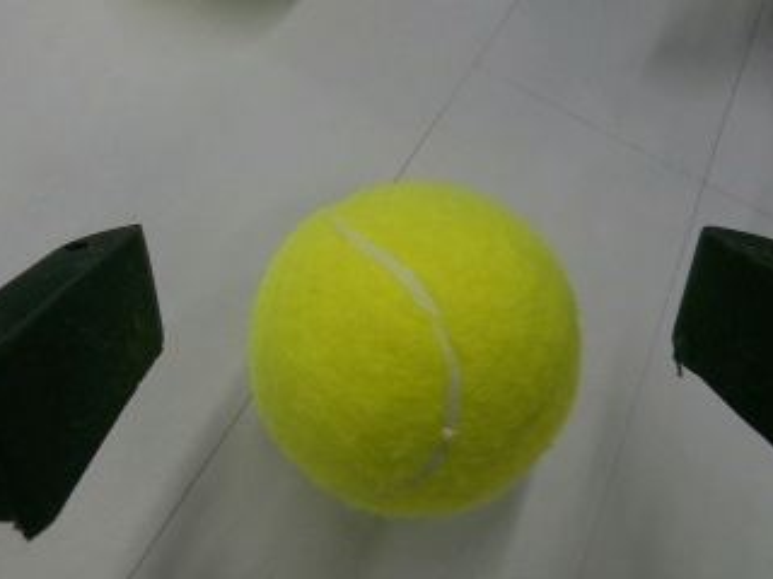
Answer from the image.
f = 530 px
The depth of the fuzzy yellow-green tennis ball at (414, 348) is 7.8 centimetres.
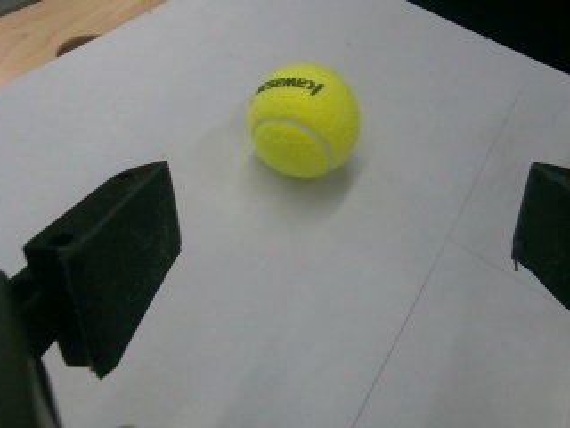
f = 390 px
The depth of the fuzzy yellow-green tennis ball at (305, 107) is 20.1 centimetres.
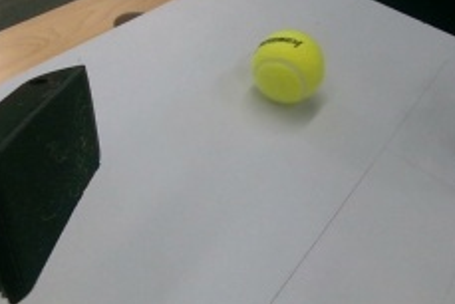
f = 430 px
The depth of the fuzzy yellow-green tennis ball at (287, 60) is 36.8 centimetres.
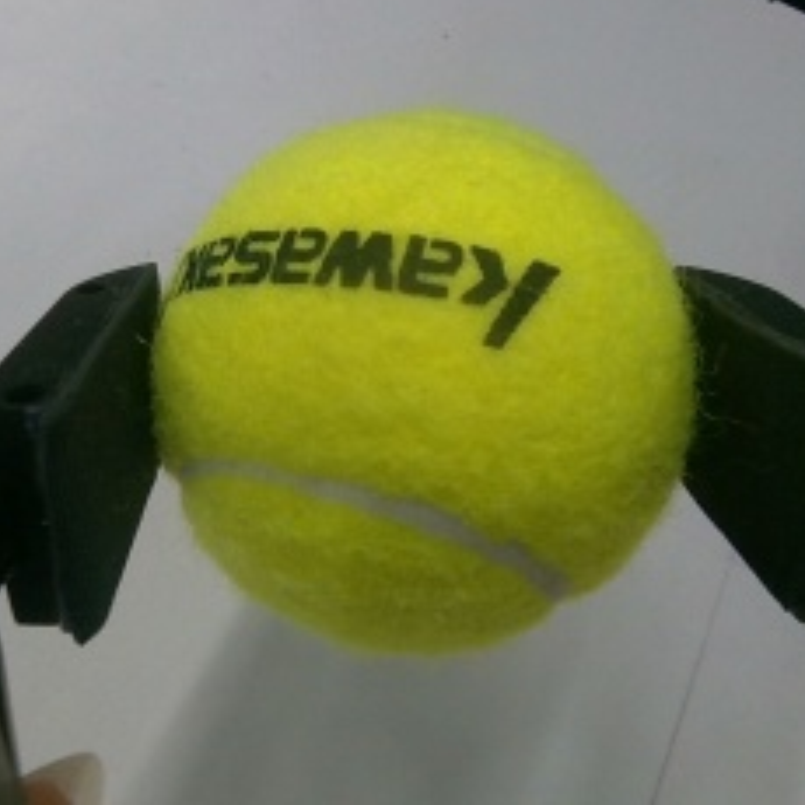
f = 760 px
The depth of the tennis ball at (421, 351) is 7.7 centimetres.
